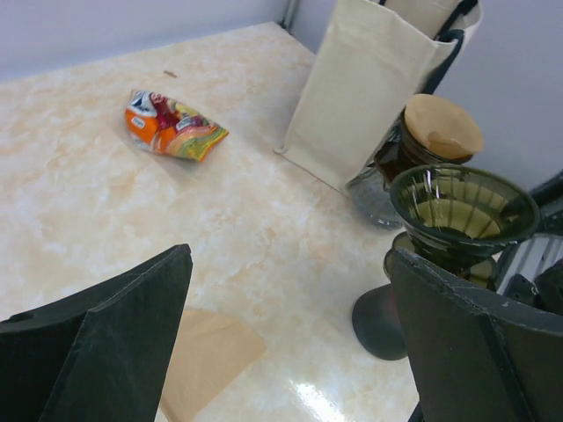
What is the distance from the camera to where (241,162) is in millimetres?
538

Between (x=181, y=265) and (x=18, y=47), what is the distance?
56.7 cm

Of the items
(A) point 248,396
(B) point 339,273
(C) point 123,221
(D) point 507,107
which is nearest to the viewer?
(A) point 248,396

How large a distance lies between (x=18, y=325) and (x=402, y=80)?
43.5 cm

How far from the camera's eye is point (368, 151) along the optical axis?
49.3 cm

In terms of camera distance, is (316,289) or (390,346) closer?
(390,346)

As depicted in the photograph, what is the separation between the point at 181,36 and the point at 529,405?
0.77 meters

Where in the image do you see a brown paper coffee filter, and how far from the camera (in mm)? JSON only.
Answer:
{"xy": [202, 360], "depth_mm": 352}

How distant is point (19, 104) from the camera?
1.577 feet

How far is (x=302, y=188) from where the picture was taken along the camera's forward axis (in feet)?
1.79

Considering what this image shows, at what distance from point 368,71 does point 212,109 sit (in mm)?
280

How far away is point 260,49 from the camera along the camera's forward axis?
74.0 cm

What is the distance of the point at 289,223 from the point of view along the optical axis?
1.636ft

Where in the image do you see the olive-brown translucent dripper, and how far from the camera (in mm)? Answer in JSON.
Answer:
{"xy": [462, 209], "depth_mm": 291}

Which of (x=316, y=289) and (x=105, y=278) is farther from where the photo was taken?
(x=316, y=289)

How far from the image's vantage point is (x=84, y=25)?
0.54 m

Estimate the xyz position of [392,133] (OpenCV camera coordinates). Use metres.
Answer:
(0.146, -0.108, 0.470)

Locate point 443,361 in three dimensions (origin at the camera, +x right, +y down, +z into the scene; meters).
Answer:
(0.044, 0.042, 0.096)

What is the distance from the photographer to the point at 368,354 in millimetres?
420
